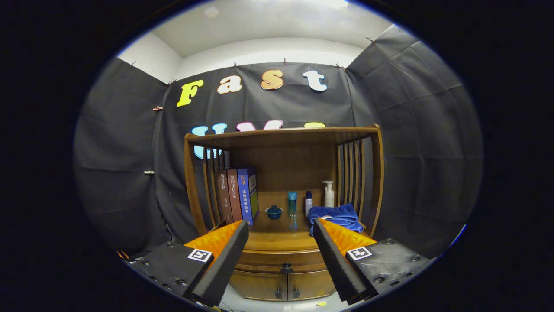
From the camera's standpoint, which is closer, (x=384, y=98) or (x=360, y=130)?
(x=360, y=130)

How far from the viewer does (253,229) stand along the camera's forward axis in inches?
19.32

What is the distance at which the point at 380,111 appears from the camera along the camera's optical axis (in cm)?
88.7

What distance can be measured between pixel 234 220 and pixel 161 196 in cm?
109.2

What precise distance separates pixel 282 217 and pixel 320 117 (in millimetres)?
1006

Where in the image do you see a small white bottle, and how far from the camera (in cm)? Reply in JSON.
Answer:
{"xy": [308, 203], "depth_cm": 59.9}

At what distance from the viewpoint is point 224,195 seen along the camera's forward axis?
53.4 cm

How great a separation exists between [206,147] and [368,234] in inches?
26.49

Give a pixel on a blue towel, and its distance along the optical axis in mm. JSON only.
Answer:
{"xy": [337, 216], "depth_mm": 423}

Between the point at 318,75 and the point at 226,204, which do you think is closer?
the point at 226,204

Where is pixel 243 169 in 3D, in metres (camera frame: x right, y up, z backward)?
(-0.144, -0.035, -0.539)

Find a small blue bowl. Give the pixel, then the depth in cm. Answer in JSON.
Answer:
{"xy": [273, 212], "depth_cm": 58.5}

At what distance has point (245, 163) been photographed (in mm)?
721

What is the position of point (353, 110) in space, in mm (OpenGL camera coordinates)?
(732, 583, -1194)

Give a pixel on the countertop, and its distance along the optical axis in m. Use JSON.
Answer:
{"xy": [277, 236], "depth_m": 0.435}

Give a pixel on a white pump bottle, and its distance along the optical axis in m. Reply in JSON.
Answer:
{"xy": [329, 194], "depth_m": 0.603}

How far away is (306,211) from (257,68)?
165.0 centimetres

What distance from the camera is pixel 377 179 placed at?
0.352 meters

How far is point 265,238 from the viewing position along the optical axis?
0.421 meters

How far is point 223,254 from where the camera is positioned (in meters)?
0.070

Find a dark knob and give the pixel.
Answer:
[286,268]

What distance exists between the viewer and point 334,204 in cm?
66.4

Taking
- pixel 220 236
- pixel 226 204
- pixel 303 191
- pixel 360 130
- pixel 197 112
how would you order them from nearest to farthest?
1. pixel 220 236
2. pixel 360 130
3. pixel 226 204
4. pixel 303 191
5. pixel 197 112
